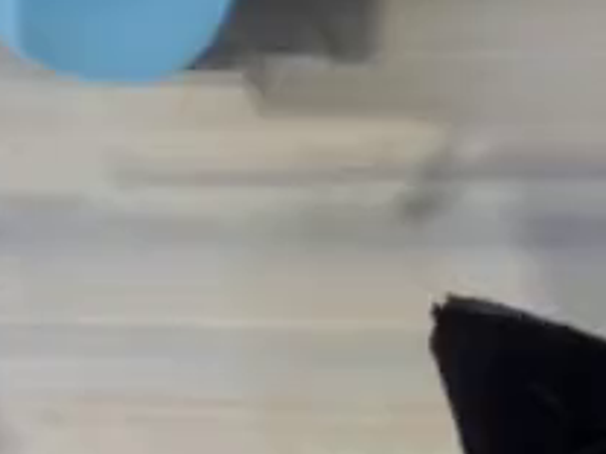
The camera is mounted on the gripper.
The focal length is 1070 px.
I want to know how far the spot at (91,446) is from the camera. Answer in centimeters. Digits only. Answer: 38.8
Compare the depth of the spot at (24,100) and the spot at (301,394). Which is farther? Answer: spot at (301,394)
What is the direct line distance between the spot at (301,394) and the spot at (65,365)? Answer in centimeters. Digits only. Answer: 8.3
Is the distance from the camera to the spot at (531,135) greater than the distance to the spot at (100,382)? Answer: No
